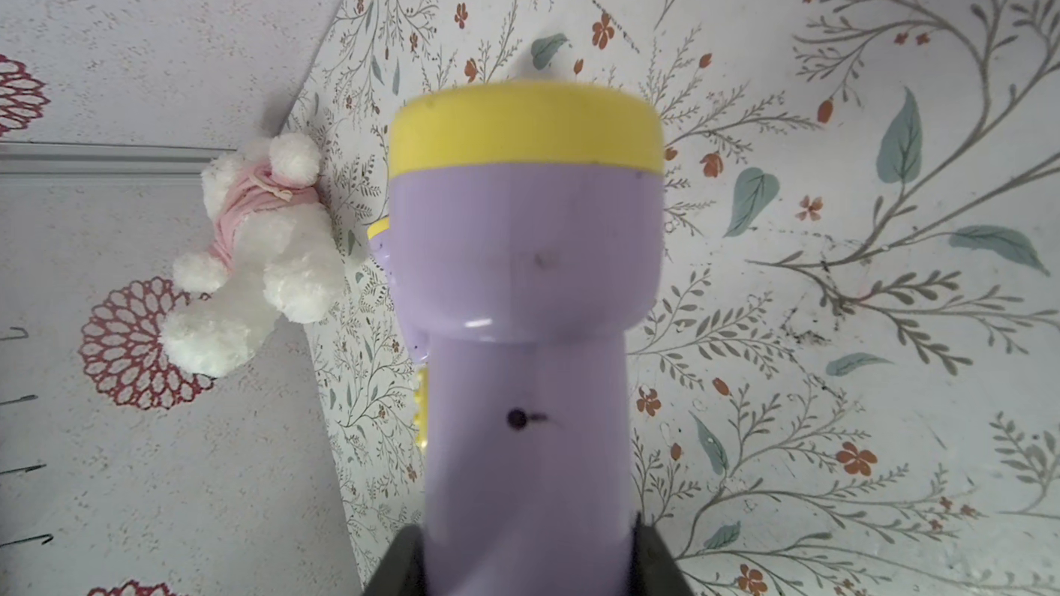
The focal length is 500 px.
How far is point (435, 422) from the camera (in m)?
0.089
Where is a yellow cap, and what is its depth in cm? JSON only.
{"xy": [515, 120], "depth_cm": 7.7}
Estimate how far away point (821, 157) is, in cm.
21.5
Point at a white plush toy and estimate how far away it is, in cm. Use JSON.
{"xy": [271, 267], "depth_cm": 47.4}
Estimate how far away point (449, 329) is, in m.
0.083
